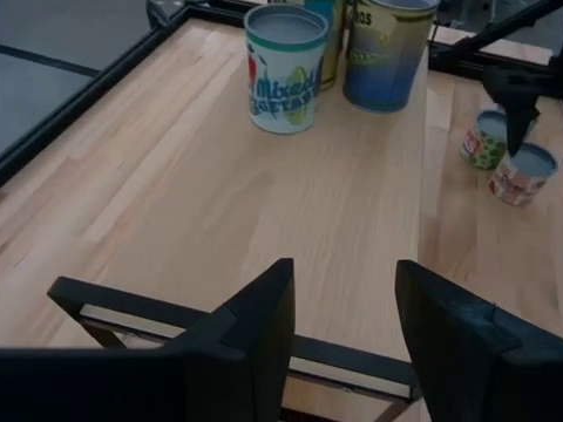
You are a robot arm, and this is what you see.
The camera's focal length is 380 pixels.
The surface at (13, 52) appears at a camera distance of 230.2 cm.
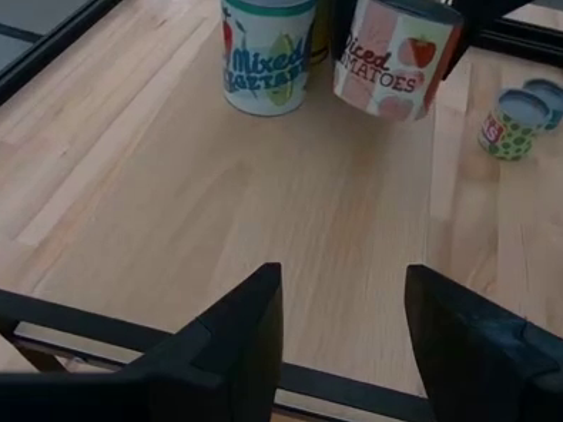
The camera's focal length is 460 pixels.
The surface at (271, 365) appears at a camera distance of 8.7 cm.
